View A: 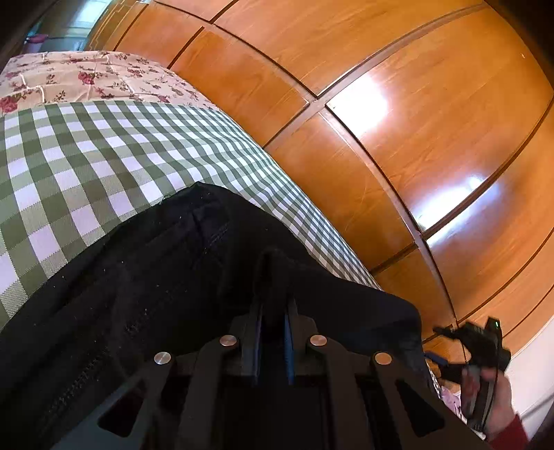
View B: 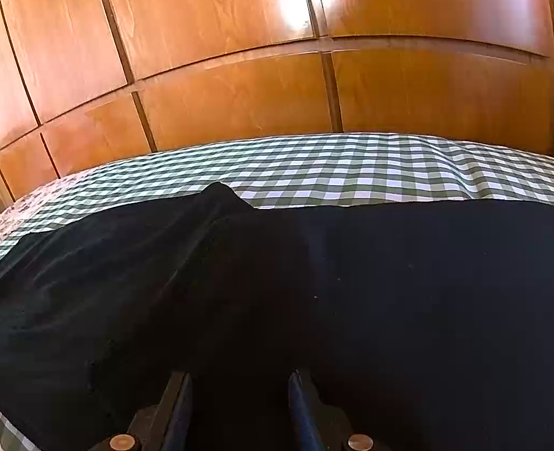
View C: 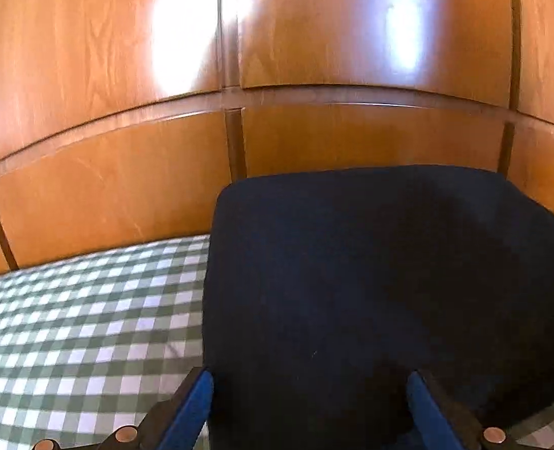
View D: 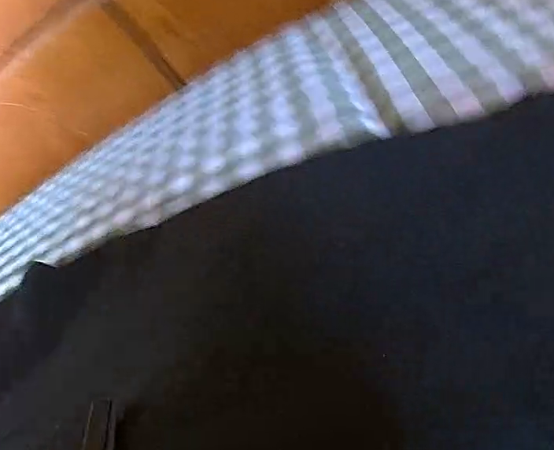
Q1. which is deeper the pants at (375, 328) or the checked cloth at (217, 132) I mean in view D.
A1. checked cloth

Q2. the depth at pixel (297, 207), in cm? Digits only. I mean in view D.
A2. 17.1

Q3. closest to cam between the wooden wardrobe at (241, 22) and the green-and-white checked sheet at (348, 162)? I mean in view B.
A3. green-and-white checked sheet

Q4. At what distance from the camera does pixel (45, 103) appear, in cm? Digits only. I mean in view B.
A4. 62.9

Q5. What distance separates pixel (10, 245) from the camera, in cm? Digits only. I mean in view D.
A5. 40.5

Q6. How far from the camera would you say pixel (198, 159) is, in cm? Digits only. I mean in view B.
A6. 48.9

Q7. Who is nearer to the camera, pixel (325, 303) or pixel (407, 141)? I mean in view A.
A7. pixel (325, 303)

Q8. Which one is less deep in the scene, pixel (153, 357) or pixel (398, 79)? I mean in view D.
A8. pixel (153, 357)

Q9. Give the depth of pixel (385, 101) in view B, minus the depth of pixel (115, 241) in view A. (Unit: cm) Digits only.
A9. 39.5

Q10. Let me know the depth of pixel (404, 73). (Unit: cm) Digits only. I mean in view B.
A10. 44.6

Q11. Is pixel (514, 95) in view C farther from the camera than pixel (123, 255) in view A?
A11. yes

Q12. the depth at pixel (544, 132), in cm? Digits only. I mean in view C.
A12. 36.5

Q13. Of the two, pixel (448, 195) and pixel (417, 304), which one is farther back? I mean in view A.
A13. pixel (417, 304)

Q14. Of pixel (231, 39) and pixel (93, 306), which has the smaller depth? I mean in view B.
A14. pixel (93, 306)

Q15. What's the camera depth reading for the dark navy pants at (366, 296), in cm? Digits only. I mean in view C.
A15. 13.3

